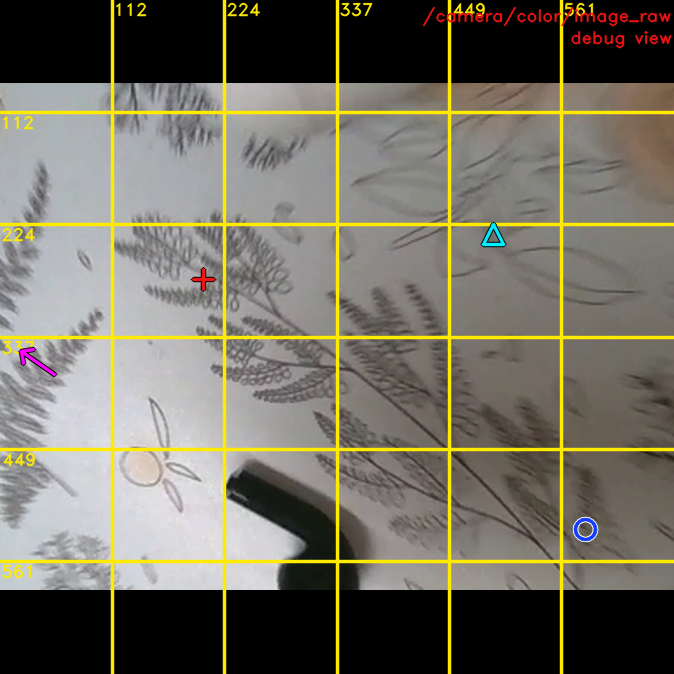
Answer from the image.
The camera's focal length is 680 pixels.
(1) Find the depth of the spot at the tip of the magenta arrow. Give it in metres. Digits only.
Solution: 0.133
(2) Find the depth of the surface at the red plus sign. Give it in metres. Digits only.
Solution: 0.126
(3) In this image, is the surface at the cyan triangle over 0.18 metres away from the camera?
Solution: no
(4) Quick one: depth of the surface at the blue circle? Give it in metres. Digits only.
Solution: 0.120
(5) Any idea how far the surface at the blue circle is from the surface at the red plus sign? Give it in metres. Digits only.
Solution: 0.083
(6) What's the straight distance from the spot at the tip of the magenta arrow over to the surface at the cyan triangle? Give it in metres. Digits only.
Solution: 0.092
